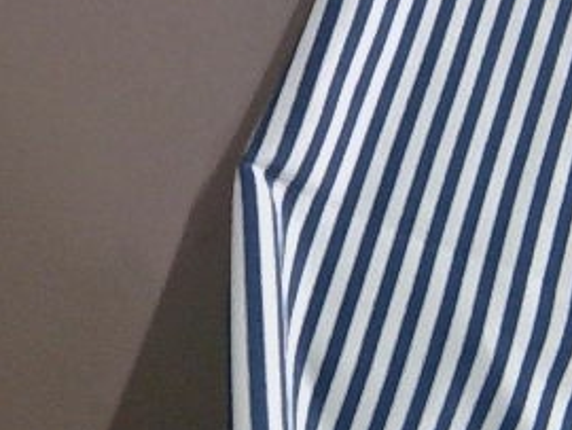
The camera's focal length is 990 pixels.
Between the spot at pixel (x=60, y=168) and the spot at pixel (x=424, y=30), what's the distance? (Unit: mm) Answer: 85
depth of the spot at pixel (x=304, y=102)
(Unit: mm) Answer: 212
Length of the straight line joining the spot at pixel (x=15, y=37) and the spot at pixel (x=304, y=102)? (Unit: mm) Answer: 63
